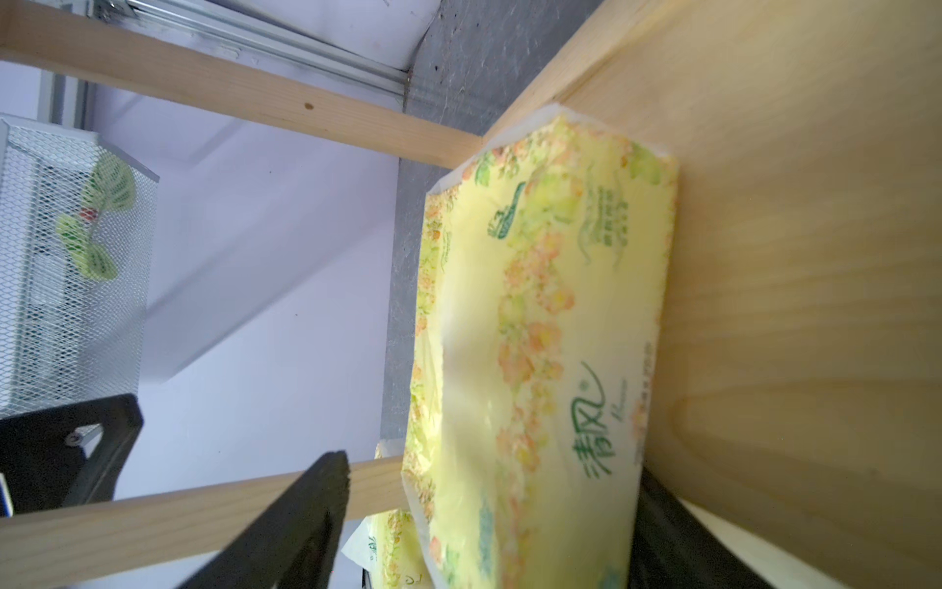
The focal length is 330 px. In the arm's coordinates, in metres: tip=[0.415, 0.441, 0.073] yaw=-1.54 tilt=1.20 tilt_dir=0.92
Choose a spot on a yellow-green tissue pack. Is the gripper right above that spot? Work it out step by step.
Yellow-green tissue pack: at (567, 201)
Where the gripper would land: (572, 458)
Gap right in the picture ≈ 0.046 m
Gap up in the picture ≈ 0.060 m
Picture right, in the arm's axes = (cos(yaw), sin(yaw)) = (cos(-1.54), sin(-1.54)) = (0.031, -1.000)
Picture up, in the arm's axes = (-sin(yaw), cos(yaw)) = (1.000, 0.031)
Move = gap right * picture right + gap up * picture up = 0.046 * (0.031, -1.000) + 0.060 * (1.000, 0.031) = (0.061, -0.044) m
New position = tip + move = (0.415, 0.441) + (0.061, -0.044) = (0.476, 0.397) m
Length of the move = sqrt(0.061^2 + (-0.044)^2) = 0.075 m
Lined up (within 0.02 m)? 0.075 >= 0.02, so no
